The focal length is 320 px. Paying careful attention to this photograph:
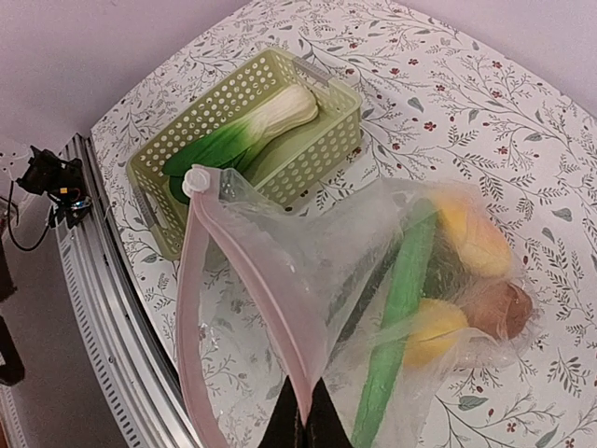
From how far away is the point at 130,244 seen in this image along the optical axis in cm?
47.0

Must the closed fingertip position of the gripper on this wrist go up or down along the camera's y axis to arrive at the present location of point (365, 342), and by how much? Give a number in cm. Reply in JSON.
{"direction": "down", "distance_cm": 5.0}

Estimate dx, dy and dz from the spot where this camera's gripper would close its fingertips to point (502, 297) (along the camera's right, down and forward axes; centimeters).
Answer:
(19.1, 1.9, 16.2)

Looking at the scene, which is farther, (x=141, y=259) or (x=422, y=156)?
(x=141, y=259)

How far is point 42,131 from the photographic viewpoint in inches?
24.21

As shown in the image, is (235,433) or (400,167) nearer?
(235,433)

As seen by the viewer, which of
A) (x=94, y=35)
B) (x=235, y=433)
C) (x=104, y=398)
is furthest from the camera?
(x=94, y=35)

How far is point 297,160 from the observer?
0.34 m

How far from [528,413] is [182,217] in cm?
51.5

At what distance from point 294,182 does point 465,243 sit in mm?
204

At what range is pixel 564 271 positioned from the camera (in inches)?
11.00

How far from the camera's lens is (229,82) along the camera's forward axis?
0.44 meters

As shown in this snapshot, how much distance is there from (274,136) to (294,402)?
0.41m

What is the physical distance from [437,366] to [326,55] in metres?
0.51

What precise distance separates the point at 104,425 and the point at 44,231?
0.46 meters

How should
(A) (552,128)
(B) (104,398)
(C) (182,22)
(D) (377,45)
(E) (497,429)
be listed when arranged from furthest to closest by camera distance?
1. (C) (182,22)
2. (D) (377,45)
3. (B) (104,398)
4. (A) (552,128)
5. (E) (497,429)

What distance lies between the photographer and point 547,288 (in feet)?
0.92

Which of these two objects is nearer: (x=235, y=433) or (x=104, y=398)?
(x=235, y=433)

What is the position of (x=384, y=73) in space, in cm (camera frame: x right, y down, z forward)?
(13.6, -23.9, 46.1)

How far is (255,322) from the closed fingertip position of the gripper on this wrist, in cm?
28.5

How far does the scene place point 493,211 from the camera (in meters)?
0.33

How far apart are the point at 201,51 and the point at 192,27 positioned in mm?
148

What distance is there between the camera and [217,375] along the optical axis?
0.35 m

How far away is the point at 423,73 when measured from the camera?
441mm

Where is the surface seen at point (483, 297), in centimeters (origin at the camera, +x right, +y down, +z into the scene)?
(17.6, 7.2, 26.4)

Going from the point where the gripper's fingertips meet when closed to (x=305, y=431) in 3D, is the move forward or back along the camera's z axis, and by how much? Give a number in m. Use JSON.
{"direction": "back", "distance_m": 0.025}

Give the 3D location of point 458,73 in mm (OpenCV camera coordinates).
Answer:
(252, -236, 424)
